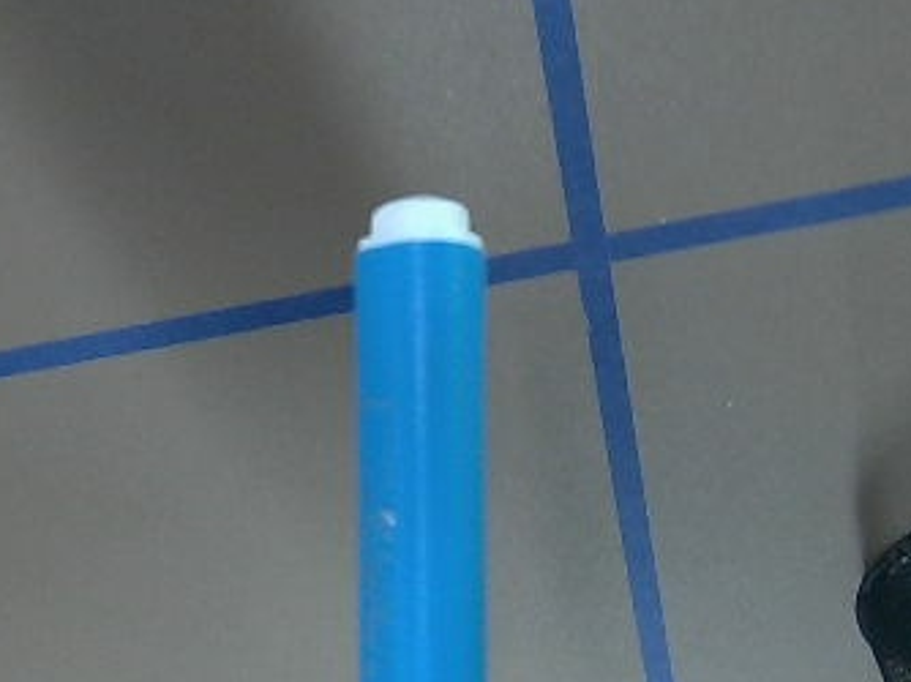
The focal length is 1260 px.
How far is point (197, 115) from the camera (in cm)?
36.3
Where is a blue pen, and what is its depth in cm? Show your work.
Position in the image: (421, 260)
Endpoints: (360, 651), (483, 650)
Apparent size = √((483 − 360)² + (651 − 650)²) = 123 px
Physical size ≈ 1.4 cm
Distance = focal length × physical size / apparent size = 1260 × 1.4 / 123 = 14.3 cm
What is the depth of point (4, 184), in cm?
38.2
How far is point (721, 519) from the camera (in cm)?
44.1
